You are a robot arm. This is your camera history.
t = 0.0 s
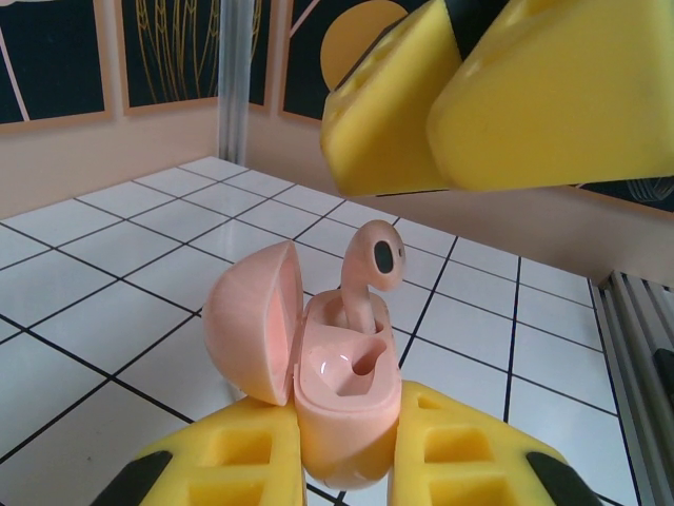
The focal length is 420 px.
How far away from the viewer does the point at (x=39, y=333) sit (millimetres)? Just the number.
357
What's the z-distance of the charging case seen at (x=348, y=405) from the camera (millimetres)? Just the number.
72
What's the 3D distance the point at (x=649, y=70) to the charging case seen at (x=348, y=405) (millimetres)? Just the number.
68
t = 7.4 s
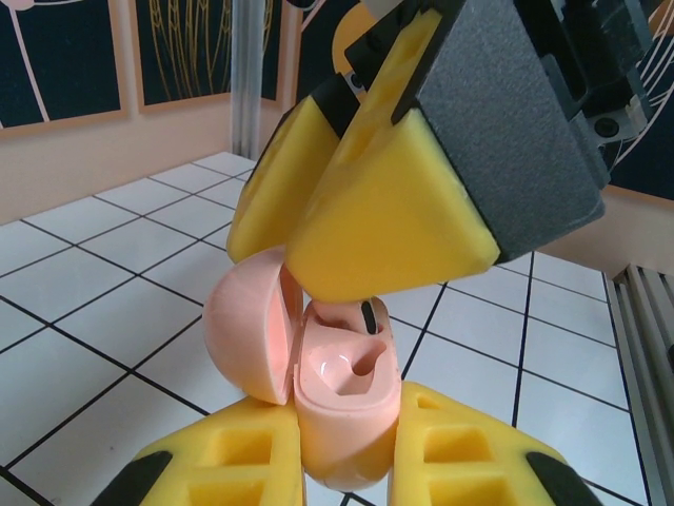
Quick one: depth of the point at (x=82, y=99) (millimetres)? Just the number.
539
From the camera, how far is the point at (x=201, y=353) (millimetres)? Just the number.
371
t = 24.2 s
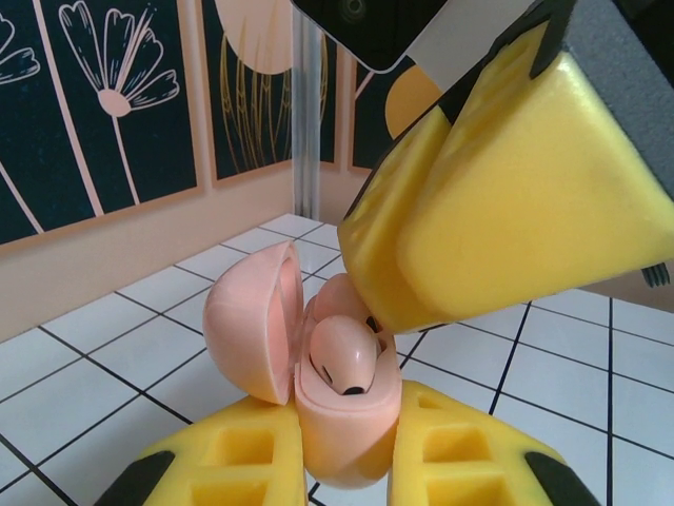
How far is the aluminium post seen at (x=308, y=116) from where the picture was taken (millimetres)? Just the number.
827
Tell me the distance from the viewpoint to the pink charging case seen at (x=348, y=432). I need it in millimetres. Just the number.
70
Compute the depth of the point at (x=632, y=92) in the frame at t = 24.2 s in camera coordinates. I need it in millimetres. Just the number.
65
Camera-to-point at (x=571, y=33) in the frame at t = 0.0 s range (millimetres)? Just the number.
59
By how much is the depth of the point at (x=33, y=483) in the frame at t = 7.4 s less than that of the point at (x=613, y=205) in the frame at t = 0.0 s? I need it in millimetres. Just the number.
369
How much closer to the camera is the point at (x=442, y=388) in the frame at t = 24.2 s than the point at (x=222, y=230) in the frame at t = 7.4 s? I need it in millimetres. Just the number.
135
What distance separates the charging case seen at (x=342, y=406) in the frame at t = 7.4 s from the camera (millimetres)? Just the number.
70
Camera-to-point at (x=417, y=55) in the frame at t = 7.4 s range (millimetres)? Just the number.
81
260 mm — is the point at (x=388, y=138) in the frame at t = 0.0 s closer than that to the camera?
Yes
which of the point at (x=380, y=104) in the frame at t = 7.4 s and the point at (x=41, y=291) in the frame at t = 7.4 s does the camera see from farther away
point at (x=41, y=291) in the frame at t = 7.4 s
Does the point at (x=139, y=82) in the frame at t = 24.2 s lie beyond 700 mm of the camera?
No
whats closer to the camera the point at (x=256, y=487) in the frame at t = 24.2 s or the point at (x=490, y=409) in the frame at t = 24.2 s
point at (x=256, y=487) in the frame at t = 24.2 s
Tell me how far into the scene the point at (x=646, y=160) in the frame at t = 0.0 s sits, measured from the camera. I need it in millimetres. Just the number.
63
